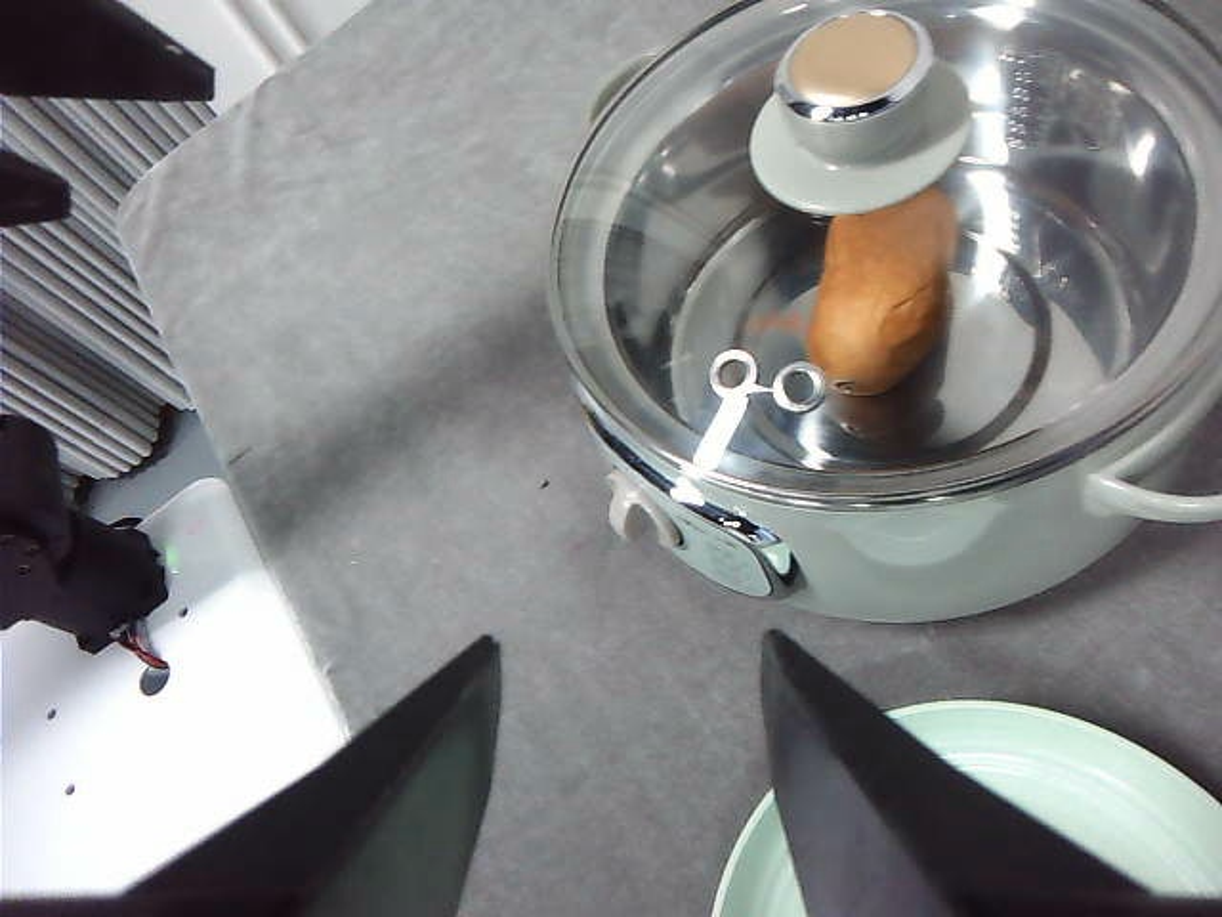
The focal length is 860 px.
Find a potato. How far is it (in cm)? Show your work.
Pixel: (881, 287)
Edges: (820, 280), (948, 301)
Span in pixels = sqrt((948 - 820)^2 + (301 - 280)^2) = 130 px
Actual span ≈ 5.0 cm
Depth = focal length * actual span / span in pixels = 860 * 5.0 / 130 = 33.1 cm
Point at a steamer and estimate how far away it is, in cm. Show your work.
Pixel: (841, 556)
Edges: (885, 98), (885, 619)
Span in pixels = 619 - 98 = 521 px
Actual span ≈ 18.6 cm
Depth = focal length * actual span / span in pixels = 860 * 18.6 / 521 = 30.7 cm
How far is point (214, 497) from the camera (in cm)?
53.3
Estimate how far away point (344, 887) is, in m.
0.071
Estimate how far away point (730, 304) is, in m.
0.430
